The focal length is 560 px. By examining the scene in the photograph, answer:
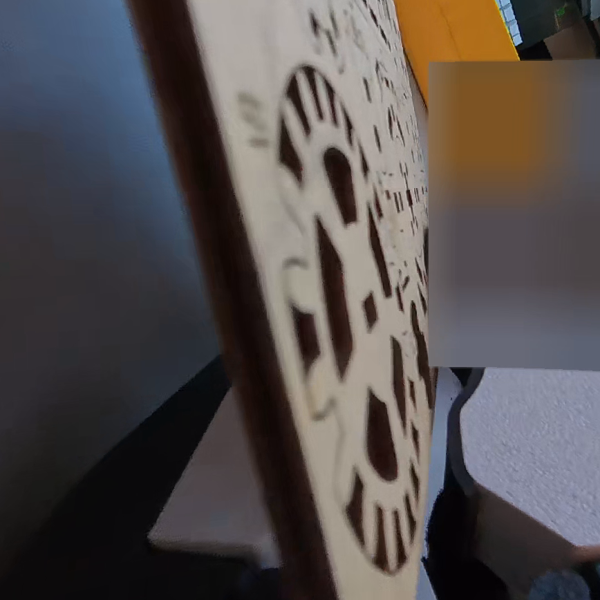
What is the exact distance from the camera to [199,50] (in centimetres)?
3.8

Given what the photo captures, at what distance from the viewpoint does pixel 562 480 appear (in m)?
0.066

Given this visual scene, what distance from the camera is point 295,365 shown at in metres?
0.041

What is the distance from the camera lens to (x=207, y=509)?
74 millimetres

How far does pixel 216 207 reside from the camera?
40 millimetres

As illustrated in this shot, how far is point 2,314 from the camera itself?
0.108m

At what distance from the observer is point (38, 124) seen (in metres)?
0.131
